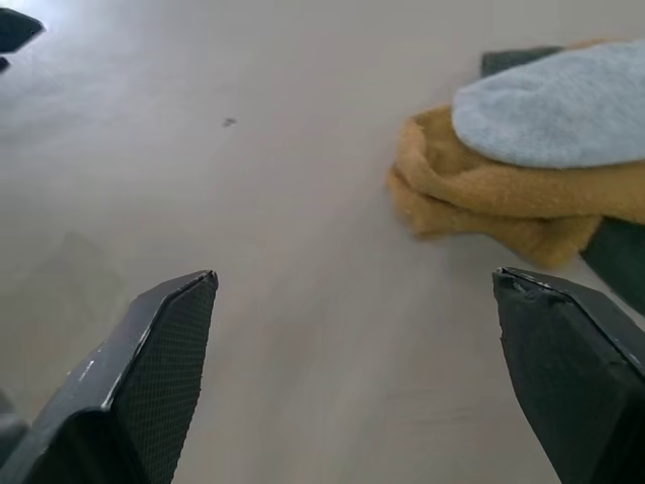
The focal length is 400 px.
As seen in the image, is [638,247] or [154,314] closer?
[154,314]

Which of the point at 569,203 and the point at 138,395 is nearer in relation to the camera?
the point at 138,395

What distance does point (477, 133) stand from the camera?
17.2 centimetres

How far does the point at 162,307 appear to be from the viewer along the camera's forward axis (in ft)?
0.240

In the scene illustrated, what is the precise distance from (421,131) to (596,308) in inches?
5.11

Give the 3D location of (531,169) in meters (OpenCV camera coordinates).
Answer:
(0.086, -0.029, 0.158)

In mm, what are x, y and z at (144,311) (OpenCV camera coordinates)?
(-32, 13, 73)

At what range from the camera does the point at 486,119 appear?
0.573 ft

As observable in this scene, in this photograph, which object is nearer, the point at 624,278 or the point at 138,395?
the point at 138,395

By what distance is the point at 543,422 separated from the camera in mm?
76

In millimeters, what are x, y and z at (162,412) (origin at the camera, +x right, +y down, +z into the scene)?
(-27, 29, 68)

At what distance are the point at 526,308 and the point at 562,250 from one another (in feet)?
0.297

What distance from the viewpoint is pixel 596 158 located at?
0.152m

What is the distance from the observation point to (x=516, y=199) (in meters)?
0.156

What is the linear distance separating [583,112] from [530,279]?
0.115 m

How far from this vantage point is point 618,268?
151 millimetres

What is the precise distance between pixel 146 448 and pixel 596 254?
16.7cm

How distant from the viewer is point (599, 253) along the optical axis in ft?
0.507

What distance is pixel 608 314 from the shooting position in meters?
0.069

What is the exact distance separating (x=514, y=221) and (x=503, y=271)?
7.7 cm

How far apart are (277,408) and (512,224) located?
12.3 cm
